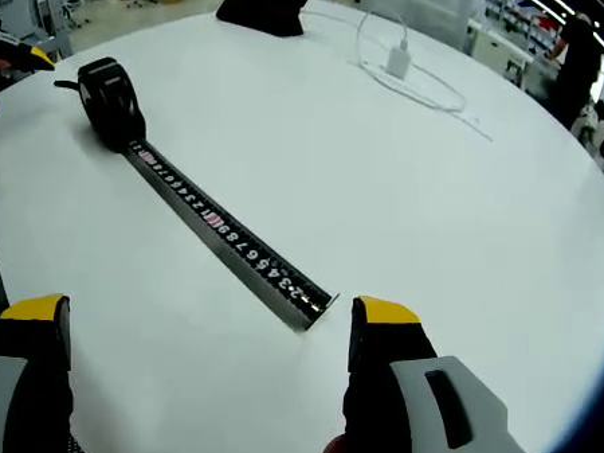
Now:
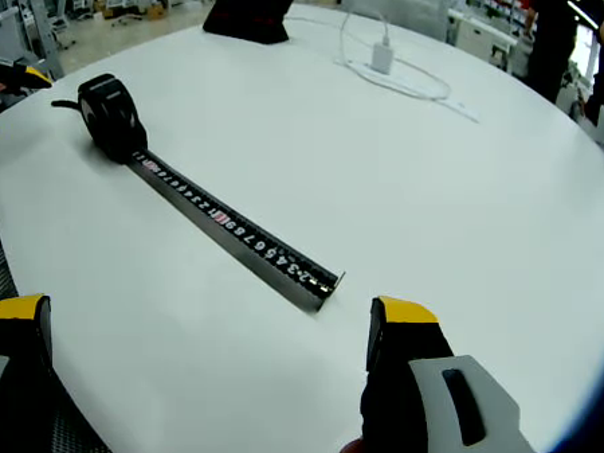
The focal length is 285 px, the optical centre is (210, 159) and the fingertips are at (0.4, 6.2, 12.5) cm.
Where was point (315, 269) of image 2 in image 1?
[308, 285]
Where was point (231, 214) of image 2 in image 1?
[225, 217]
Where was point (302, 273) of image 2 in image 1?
[294, 289]
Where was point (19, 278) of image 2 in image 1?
[5, 265]
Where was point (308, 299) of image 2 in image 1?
[297, 317]
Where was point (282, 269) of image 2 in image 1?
[273, 283]
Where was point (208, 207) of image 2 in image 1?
[202, 208]
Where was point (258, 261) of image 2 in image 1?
[249, 272]
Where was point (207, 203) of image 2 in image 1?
[201, 203]
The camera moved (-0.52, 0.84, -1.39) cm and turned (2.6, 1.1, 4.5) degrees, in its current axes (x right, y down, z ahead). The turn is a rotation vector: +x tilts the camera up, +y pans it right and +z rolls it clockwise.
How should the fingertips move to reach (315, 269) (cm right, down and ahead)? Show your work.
Match in image 1: (308, 285)
Lens distortion: too large to triangulate
Estimated depth ≈ 17.0 cm
Right of the camera ≈ 6.9 cm
Down from the camera ≈ 7.3 cm
From the fingertips = (right, down, depth) - fingertips = (6.9, 7.3, 17.0) - (0.4, 6.2, 12.5) = (6.5, 1.1, 4.5) cm
Between the fingers? no
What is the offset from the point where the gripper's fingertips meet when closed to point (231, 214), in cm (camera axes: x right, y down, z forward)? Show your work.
Match in image 1: (225, 217)
Lens distortion: small
Corrected for the turn = (225, 217) rotated by (-2.6, -1.1, -4.5) degrees = (225, 229)
Disparity in y = 229 - 214 = 15 px
Pixels from centre = 229 - 159 = 70 px
Depth = (focal length × move down - pixels from centre × move ahead) / disparity = (285 × 0.84 - 70 × (-1.39)) / 15 = (239.4 - (-97.3)) / 15 = 336.7 / 15 = 22.4 cm
Right of the camera = (x - centre x) × depth / focal length = (231 - 210) × 22.4 / 285 = 1.7 cm
Down from the camera = (y - centre y) × depth / focal length = (214 - 159) × 22.4 / 285 = 4.3 cm
From the fingertips = (right, down, depth) - fingertips = (1.7, 4.3, 22.4) - (0.4, 6.2, 12.5) = (1.3, -1.9, 9.9) cm
Between the fingers? no
